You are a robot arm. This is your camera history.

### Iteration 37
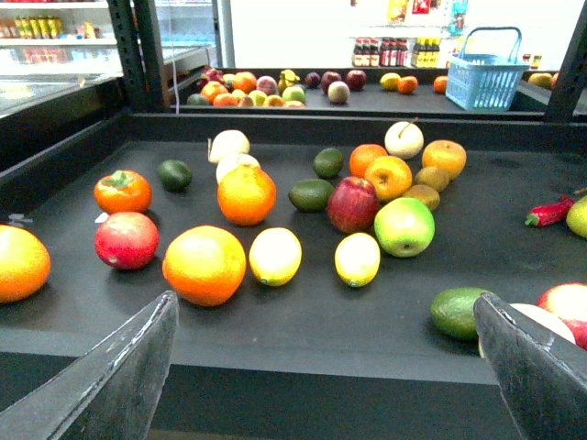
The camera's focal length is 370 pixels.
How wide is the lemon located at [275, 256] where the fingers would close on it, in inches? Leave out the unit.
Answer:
2.8
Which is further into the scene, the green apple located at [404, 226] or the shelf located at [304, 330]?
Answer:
green apple

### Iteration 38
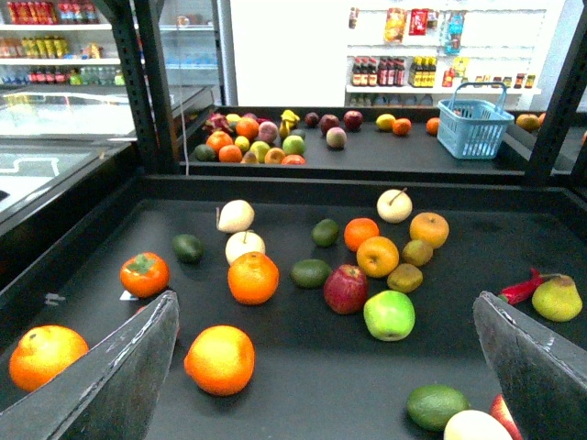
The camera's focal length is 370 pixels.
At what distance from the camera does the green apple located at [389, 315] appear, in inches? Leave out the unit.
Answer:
23.1
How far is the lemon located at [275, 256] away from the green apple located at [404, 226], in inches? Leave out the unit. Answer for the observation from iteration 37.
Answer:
7.5
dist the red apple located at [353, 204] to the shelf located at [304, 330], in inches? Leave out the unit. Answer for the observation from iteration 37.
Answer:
9.1
